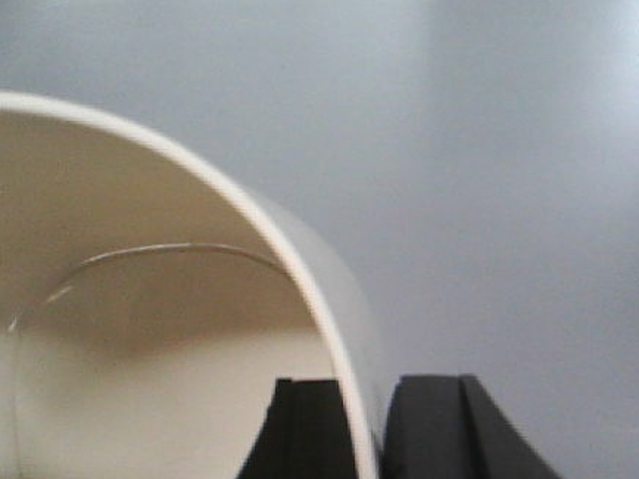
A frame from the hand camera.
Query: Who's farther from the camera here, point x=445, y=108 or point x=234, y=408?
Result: point x=445, y=108
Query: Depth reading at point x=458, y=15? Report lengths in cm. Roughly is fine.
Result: 198 cm
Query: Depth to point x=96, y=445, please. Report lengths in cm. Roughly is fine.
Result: 18 cm
